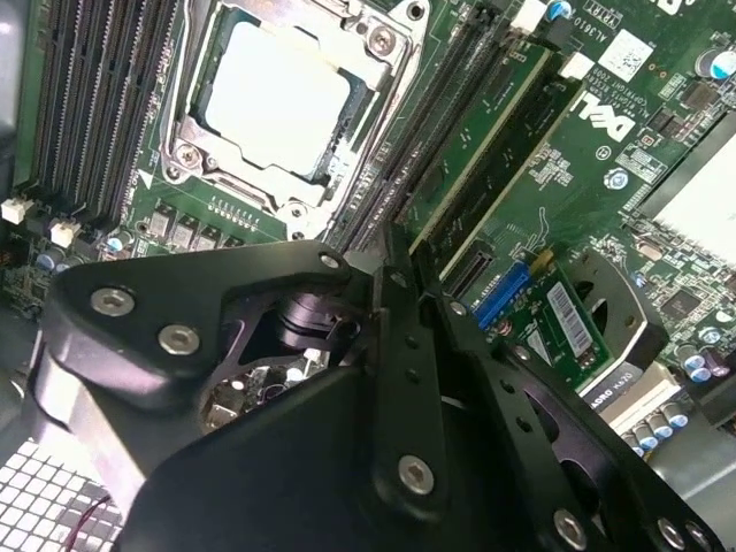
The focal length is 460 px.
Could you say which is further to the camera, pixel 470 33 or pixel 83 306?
pixel 470 33

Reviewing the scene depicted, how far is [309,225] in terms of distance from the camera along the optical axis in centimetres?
18.7

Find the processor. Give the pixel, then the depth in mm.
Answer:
(282,86), 155 mm

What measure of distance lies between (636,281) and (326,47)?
0.152 meters

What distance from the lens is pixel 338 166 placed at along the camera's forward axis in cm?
17.1

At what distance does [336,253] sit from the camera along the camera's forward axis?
0.123 m

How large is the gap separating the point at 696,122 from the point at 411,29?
0.102 m

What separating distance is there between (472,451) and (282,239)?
13.3 cm

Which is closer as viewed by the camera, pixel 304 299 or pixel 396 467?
pixel 396 467

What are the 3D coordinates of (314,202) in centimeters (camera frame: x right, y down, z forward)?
(-2.0, -2.7, 17.7)

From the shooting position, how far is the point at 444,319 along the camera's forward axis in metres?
0.122

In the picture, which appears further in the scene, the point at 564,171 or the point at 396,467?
the point at 564,171

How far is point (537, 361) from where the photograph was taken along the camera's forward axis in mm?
120

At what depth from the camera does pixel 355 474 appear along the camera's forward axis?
0.066 m

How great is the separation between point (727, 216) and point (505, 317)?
0.084 metres

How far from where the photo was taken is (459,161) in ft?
0.508

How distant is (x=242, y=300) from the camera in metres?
0.092

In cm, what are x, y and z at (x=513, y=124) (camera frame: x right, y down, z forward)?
(5.1, -5.1, 15.6)
